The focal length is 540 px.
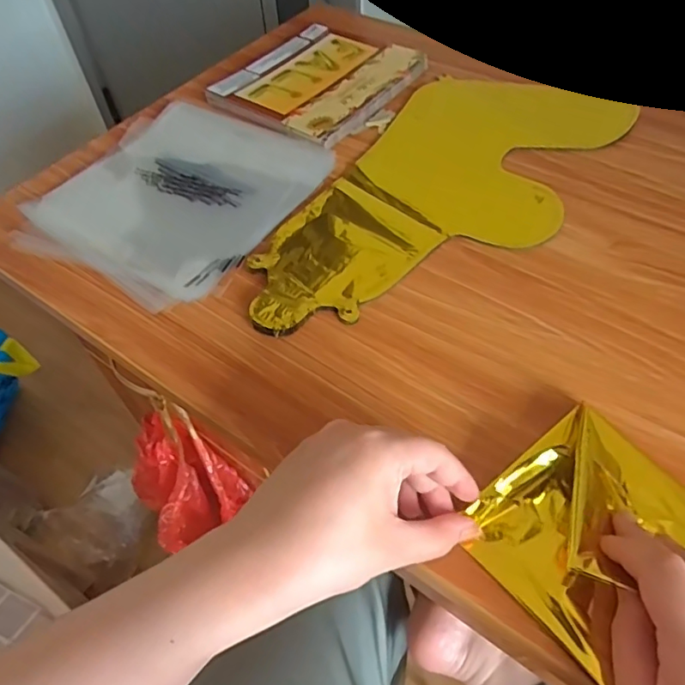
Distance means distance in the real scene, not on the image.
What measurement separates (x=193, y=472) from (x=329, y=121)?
1.221 ft

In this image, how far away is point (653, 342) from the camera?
14.76 inches

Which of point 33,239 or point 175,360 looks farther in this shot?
point 33,239

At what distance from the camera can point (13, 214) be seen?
476 millimetres

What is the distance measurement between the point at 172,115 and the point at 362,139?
7.70 inches

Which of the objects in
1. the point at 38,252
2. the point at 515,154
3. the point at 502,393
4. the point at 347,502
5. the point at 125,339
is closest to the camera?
the point at 347,502

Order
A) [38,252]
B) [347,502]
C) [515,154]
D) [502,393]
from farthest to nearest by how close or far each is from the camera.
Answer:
[515,154]
[38,252]
[502,393]
[347,502]

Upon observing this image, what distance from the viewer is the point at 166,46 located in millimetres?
1475

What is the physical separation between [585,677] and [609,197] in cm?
37.2

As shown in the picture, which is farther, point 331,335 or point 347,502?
point 331,335

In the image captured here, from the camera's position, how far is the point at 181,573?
264mm

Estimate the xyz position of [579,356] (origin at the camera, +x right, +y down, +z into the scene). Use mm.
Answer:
(164, 10, 371)

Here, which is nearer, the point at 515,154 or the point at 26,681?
the point at 26,681

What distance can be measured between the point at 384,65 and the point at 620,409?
17.54 inches

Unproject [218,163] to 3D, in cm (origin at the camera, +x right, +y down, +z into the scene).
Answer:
(-11.8, -17.0, 51.0)

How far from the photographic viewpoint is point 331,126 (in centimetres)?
52.6

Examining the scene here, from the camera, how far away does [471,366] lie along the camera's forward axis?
0.374 m

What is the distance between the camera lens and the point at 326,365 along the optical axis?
0.376m

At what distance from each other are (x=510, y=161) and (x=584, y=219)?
9.6 centimetres

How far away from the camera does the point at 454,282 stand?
1.380 feet

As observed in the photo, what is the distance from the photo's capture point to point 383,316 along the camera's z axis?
403 millimetres

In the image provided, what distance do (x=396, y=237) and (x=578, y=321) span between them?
0.516 ft

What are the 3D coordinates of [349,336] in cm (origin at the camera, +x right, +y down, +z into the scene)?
(0.5, -0.5, 39.4)
